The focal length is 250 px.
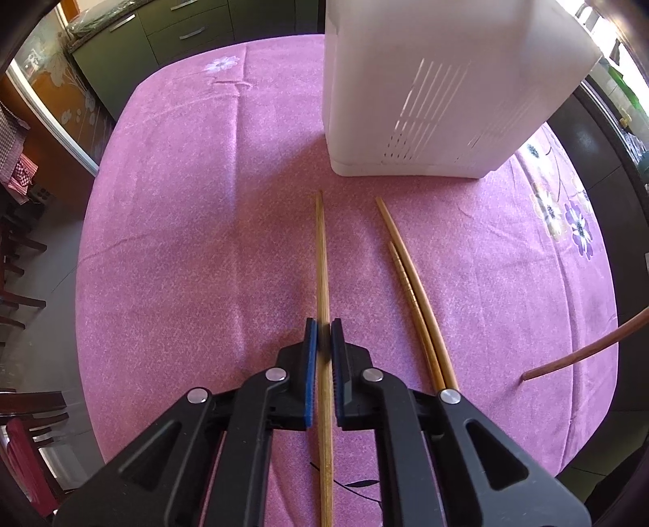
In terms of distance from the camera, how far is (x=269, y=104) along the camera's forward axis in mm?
177

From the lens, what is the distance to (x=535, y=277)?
14.7 cm

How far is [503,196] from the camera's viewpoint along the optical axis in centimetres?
16.5

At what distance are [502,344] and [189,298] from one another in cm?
20.7

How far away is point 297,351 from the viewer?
95 millimetres

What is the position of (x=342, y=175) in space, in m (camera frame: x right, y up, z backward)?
(0.013, 0.059, -0.155)

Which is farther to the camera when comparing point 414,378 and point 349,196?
point 349,196

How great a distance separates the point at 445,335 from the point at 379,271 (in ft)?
0.189

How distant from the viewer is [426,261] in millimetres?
146

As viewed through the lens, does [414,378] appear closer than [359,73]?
No

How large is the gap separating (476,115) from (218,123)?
0.615ft

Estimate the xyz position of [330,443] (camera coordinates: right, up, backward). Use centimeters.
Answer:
(0.5, -10.0, -11.5)

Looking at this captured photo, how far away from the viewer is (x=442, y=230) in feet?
0.499

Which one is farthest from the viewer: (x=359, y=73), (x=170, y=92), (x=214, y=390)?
(x=170, y=92)

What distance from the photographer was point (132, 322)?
12.6 centimetres

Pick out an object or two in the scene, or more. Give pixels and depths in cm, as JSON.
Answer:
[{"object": "pink-clothed table", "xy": [183, 243], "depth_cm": 14.2}, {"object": "pale bamboo chopstick", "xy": [321, 251], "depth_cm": 14.2}]

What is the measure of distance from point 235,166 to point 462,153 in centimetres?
15.4

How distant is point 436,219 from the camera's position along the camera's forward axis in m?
0.154
